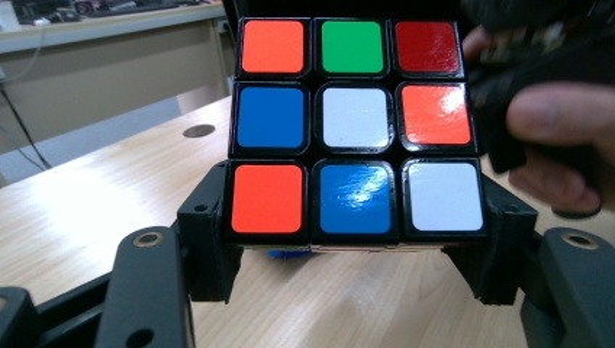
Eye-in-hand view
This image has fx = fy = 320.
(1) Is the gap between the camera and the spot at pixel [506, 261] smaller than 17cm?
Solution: Yes.
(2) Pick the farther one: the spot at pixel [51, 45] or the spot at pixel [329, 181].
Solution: spot at pixel [51, 45]
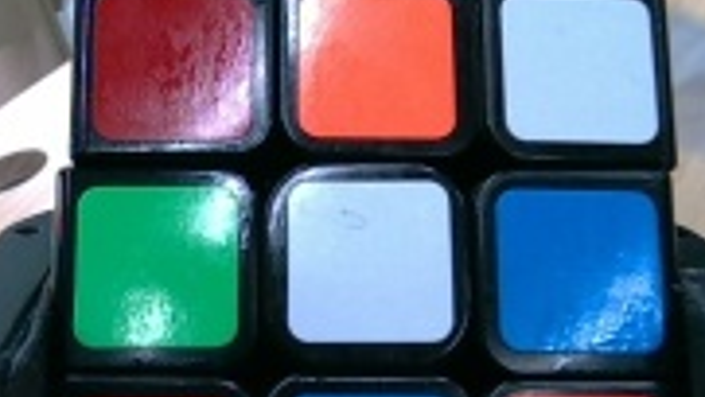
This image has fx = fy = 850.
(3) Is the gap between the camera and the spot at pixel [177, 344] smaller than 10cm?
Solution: Yes.
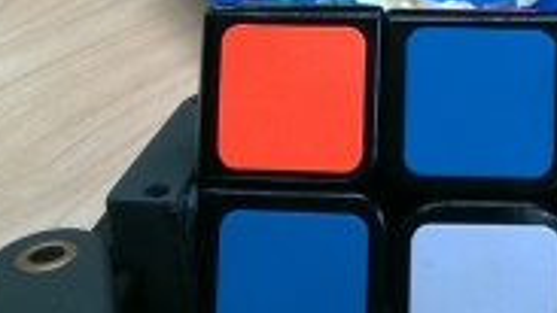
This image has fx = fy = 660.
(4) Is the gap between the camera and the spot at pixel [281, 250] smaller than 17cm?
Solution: Yes.
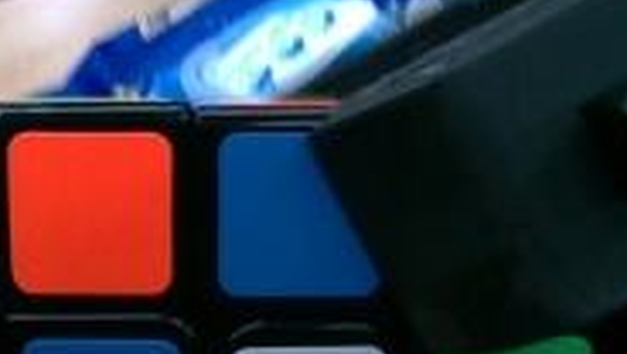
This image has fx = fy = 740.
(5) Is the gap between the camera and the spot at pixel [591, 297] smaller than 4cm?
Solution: No.
